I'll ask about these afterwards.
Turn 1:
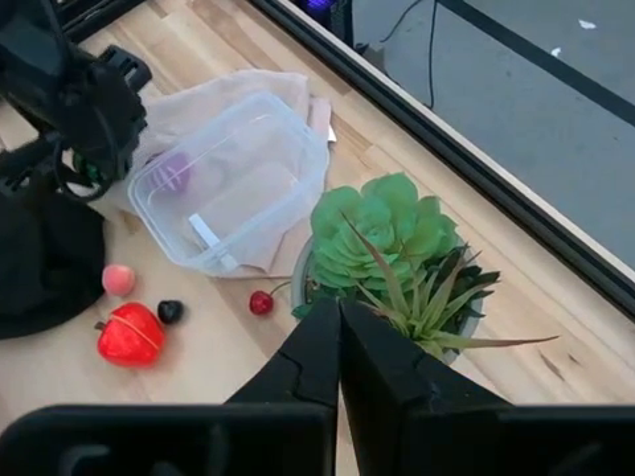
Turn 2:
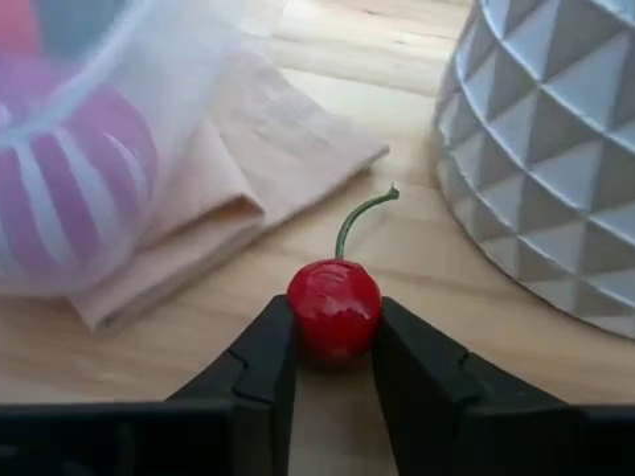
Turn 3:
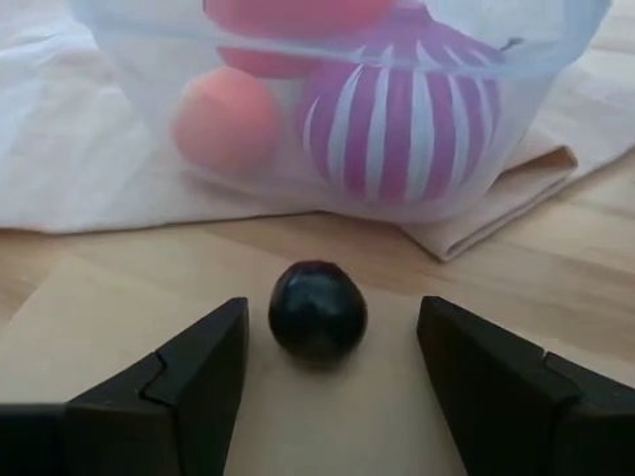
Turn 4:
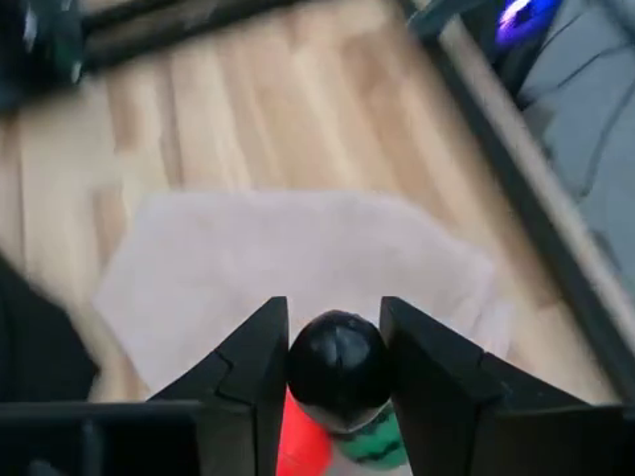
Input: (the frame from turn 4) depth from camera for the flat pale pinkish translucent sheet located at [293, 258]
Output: Looks like 32.8 centimeters.
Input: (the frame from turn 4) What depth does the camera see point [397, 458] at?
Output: About 21.7 centimeters.
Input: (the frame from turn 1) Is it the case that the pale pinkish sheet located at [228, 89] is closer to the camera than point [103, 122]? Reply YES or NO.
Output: NO.
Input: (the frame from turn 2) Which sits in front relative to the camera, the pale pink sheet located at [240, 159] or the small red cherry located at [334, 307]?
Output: The small red cherry, I think.
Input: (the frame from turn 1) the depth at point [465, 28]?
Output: That's 161.1 centimeters.
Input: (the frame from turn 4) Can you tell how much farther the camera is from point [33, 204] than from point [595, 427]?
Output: Estimated 34.3 centimeters.
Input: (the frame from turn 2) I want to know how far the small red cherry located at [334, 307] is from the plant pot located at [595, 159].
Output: Roughly 6.3 centimeters.
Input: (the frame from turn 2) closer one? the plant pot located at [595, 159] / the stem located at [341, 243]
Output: The plant pot is closer to the camera.
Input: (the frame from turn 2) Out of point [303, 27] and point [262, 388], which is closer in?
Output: Should be point [262, 388].
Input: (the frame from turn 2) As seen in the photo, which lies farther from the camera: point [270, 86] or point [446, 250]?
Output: Point [270, 86] is farther.
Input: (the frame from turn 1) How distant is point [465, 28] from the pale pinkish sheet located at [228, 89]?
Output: The distance is about 139.4 centimeters.
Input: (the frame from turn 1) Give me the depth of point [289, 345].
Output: About 7.7 centimeters.
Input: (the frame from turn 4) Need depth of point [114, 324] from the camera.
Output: Estimated at 32.6 centimeters.
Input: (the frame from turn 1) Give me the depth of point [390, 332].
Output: Roughly 8.5 centimeters from the viewpoint.
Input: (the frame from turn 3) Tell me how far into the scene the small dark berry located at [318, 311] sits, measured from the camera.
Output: It's about 9.1 centimeters away.
